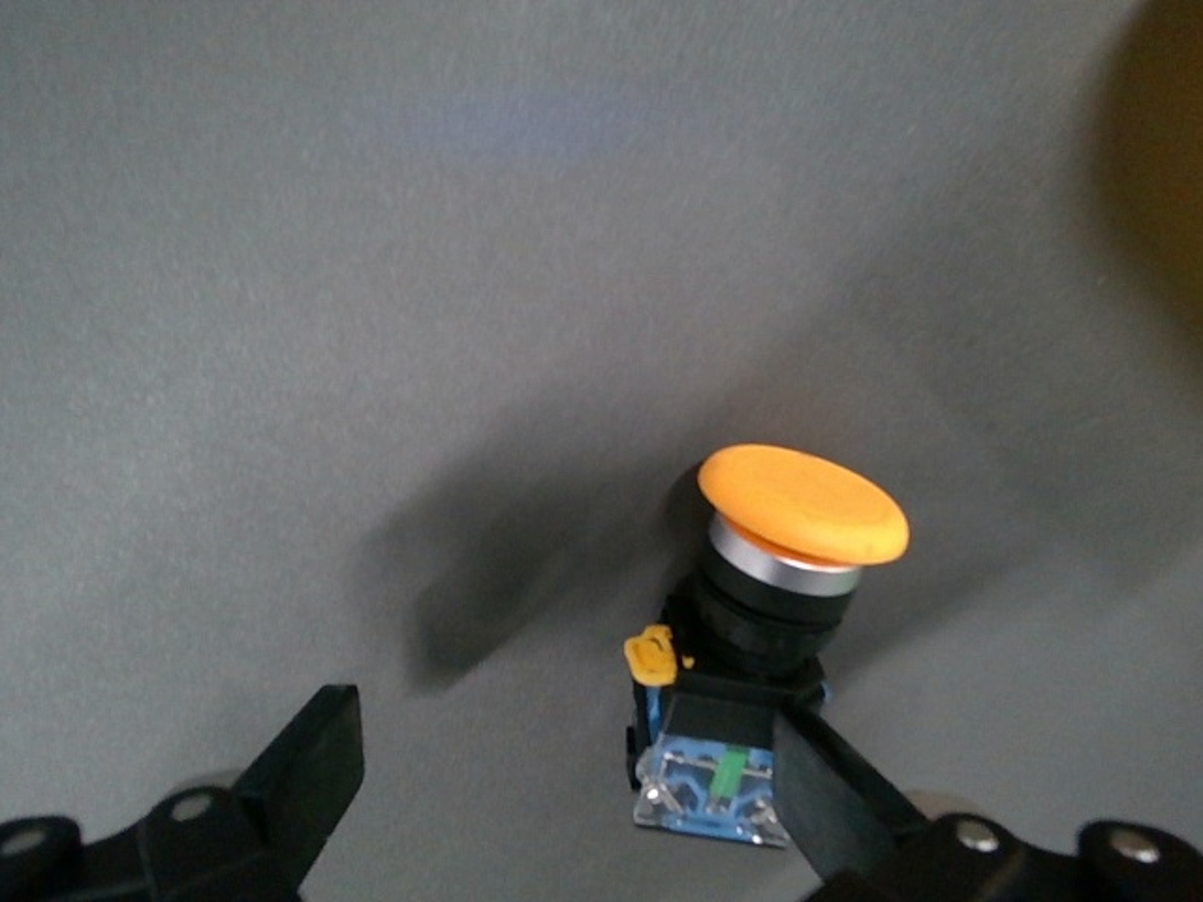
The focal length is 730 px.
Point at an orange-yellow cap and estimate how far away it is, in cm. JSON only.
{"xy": [792, 502], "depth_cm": 13.0}
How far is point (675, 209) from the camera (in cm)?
13.4
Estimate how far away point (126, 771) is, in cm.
16.4
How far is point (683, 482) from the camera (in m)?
0.151
